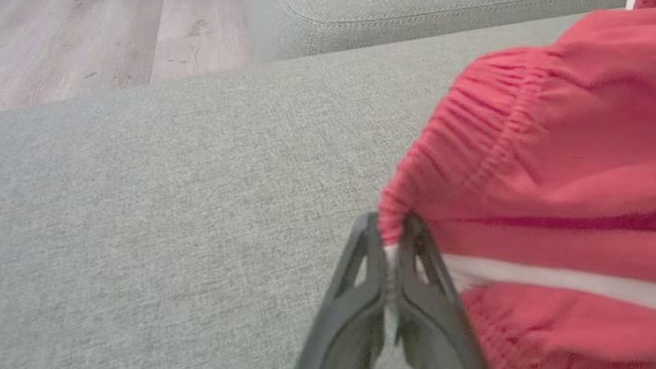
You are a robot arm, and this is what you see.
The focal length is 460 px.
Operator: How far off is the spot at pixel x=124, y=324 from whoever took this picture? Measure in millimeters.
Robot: 156 mm
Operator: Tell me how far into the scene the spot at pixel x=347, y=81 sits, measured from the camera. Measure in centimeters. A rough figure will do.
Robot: 28 cm
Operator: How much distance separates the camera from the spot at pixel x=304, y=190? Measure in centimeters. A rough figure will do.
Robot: 20 cm
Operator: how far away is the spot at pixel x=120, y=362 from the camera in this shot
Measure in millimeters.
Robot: 146 mm
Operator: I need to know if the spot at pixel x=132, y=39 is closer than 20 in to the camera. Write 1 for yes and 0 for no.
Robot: 0
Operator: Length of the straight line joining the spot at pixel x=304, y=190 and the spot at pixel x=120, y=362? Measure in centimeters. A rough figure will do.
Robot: 9 cm
